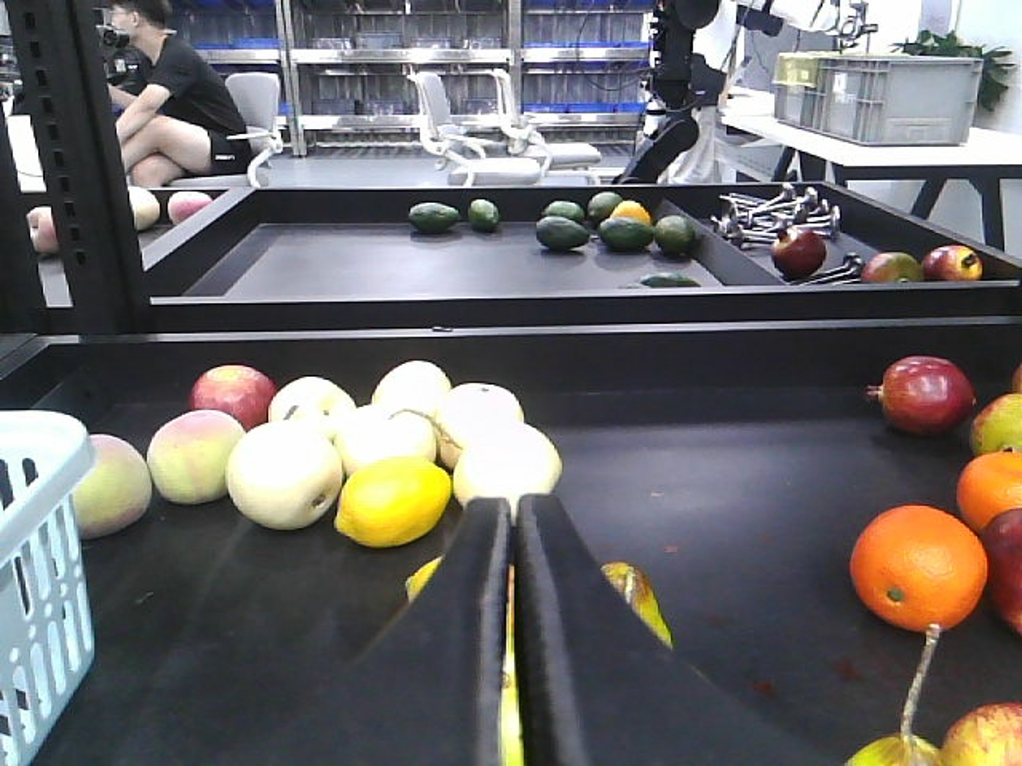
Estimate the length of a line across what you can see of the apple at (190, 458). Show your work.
Actual span ≈ 7.9 cm
Edges: (177, 503), (205, 410)
Span in the image = √((205 - 177)² + (503 - 410)²) = 97 px
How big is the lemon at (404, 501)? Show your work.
Actual span ≈ 8.2 cm
Edges: (339, 501), (447, 501)
Span in the image = 447 - 339 = 108 px
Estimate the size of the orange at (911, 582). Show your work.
Actual span ≈ 7.8 cm
Edges: (891, 623), (946, 513)
Span in the image = √((946 - 891)² + (623 - 513)²) = 123 px
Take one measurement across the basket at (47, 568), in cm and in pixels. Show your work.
Actual span ≈ 17.5 cm
Edges: (47, 412), (47, 734)
Span in the image = 734 - 412 = 322 px
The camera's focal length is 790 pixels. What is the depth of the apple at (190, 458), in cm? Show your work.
Depth = focal length × actual span / span in the image = 790 × 7.9 / 97 = 64.3 cm
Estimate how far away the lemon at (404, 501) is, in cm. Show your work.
Depth = focal length × actual span / span in the image = 790 × 8.2 / 108 = 60.0 cm
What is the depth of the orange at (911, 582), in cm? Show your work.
Depth = focal length × actual span / span in the image = 790 × 7.8 / 123 = 50.1 cm
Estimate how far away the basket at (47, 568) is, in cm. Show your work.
Depth = focal length × actual span / span in the image = 790 × 17.5 / 322 = 42.9 cm
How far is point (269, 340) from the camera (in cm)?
81.6
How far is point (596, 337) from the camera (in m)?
0.834
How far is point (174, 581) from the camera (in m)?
0.564
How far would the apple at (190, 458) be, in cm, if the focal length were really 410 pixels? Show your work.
Depth = focal length × actual span / span in the image = 410 × 7.9 / 97 = 33.4 cm
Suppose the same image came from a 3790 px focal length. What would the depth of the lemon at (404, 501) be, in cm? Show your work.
Depth = focal length × actual span / span in the image = 3790 × 8.2 / 108 = 287.8 cm
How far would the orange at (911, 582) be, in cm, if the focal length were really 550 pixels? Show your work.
Depth = focal length × actual span / span in the image = 550 × 7.8 / 123 = 34.9 cm
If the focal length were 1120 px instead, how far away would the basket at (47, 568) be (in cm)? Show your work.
Depth = focal length × actual span / span in the image = 1120 × 17.5 / 322 = 60.9 cm
